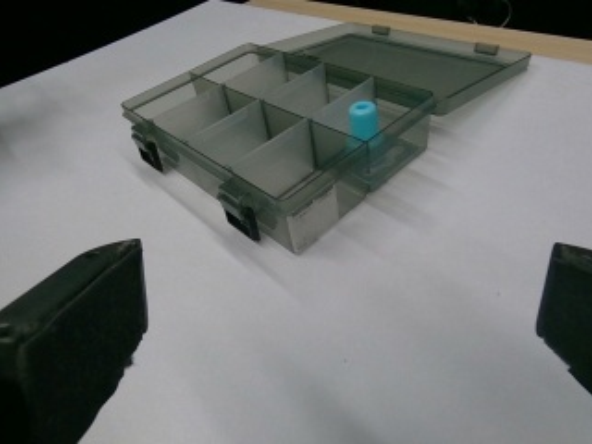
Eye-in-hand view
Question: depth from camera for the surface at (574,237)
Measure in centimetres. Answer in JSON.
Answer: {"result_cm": 20.3}

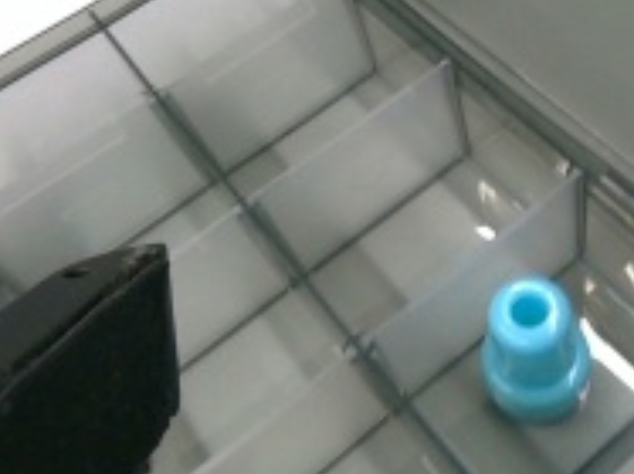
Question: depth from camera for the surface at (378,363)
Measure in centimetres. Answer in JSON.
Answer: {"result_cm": 16.2}

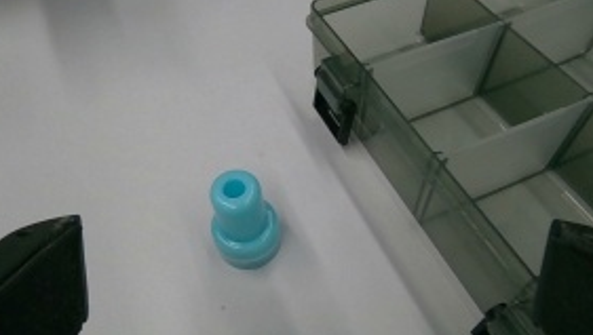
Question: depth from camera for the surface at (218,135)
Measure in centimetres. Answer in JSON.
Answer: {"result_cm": 22.1}

